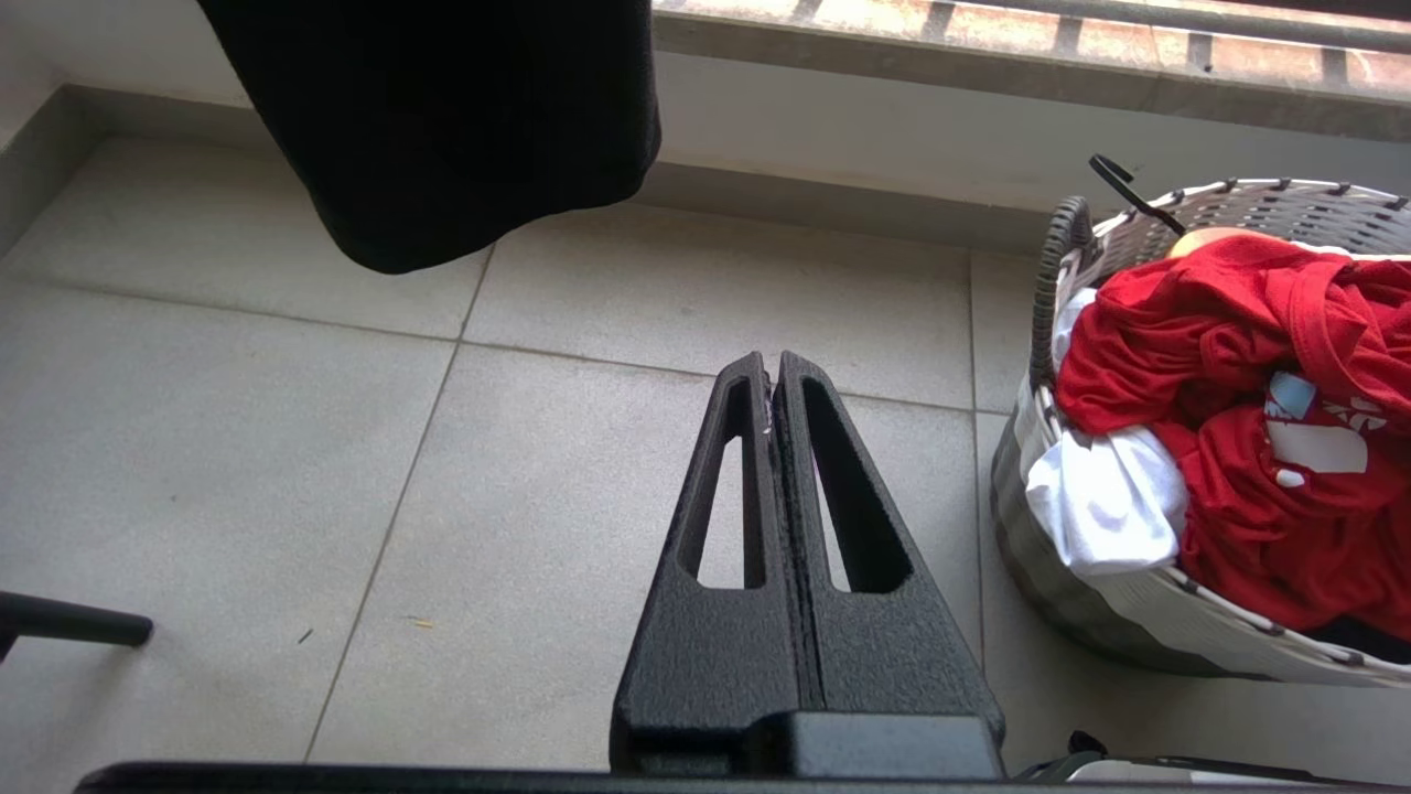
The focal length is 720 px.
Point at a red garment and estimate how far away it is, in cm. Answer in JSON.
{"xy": [1251, 310], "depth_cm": 37.4}
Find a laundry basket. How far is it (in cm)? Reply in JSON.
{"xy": [1143, 615], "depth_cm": 47.2}
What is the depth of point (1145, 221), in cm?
52.1
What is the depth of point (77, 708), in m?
0.655
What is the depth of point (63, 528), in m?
0.732
